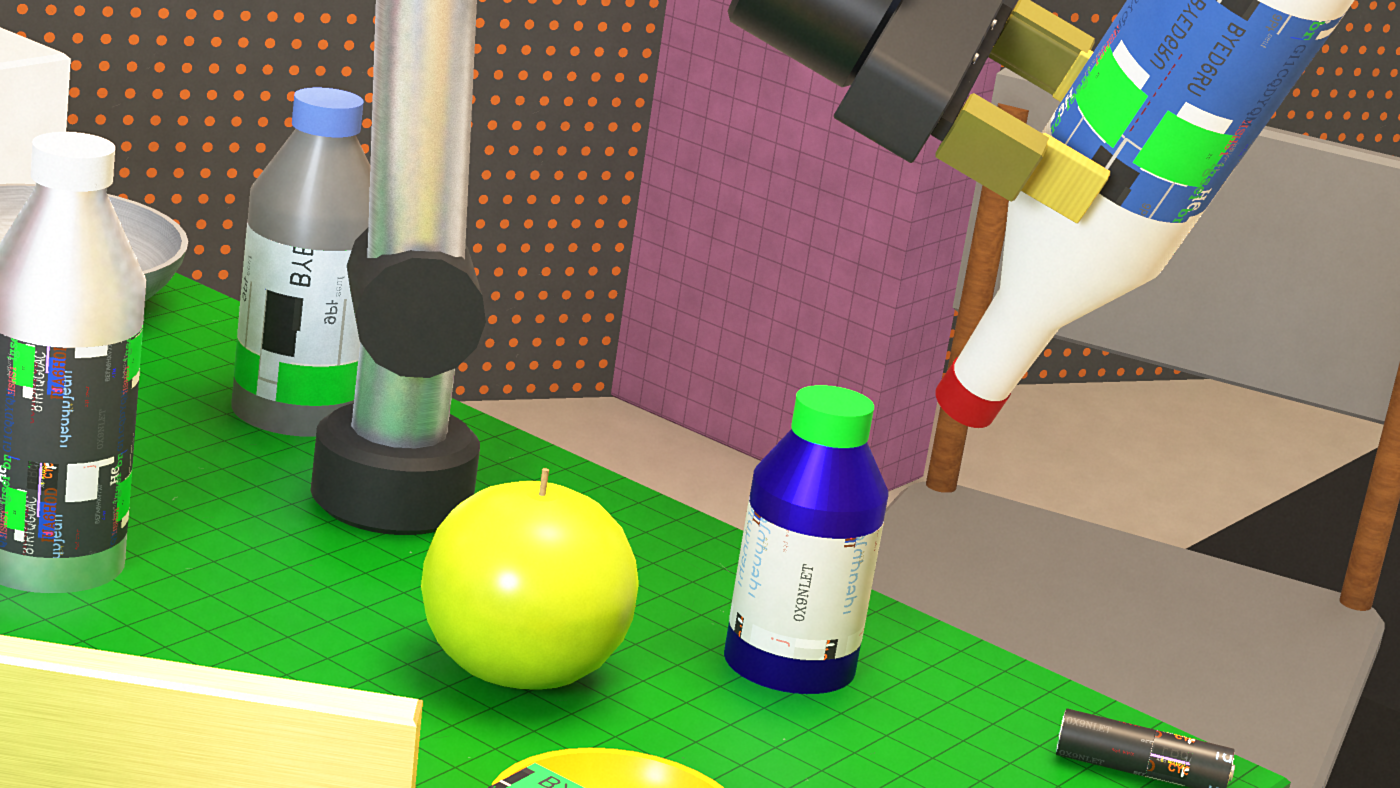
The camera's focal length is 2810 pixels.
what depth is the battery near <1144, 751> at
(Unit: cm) 105.5 cm
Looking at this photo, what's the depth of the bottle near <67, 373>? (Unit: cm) 104.2 cm
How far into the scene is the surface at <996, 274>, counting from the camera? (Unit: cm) 246.2 cm
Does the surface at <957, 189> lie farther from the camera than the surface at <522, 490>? yes
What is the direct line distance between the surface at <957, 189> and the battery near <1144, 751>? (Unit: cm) 254.4 cm
